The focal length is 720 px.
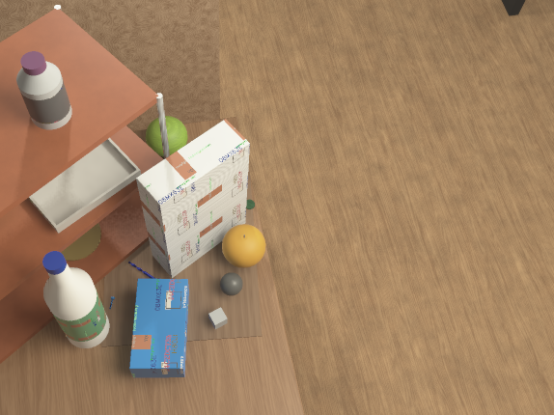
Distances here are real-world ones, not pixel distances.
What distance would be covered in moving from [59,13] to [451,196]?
1455 mm

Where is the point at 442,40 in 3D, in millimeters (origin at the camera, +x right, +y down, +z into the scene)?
(595, -601, 2548)

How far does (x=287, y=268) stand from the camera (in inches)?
82.73

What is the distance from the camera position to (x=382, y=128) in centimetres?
235.2

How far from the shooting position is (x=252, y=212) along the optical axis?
1.441 metres

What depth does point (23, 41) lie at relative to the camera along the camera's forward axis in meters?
1.099

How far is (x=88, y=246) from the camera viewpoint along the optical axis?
1367mm

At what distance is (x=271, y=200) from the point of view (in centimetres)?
220.3

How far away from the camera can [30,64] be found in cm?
93.4

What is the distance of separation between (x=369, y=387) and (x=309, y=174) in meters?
0.676

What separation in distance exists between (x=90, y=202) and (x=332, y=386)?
102.1 centimetres

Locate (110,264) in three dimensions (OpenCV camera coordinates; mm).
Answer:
(-309, 106, 1357)

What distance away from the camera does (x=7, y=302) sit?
131.2cm

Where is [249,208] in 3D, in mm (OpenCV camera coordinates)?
(-55, 3, 1442)

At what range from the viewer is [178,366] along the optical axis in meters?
1.230

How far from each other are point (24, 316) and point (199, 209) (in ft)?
1.237
